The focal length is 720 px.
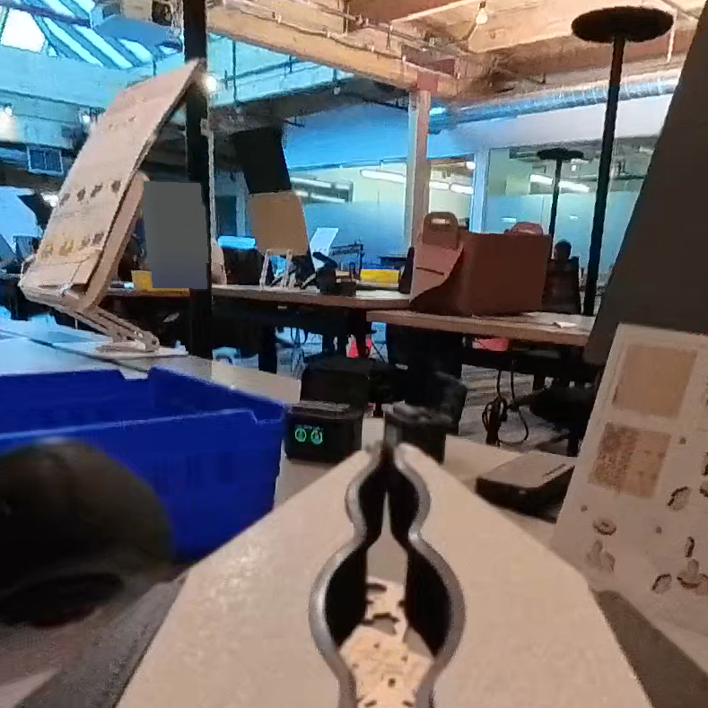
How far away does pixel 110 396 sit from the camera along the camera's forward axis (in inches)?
25.00

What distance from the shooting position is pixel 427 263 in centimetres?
259.9

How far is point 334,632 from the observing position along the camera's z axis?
3.77 inches

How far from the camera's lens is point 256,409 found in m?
0.53
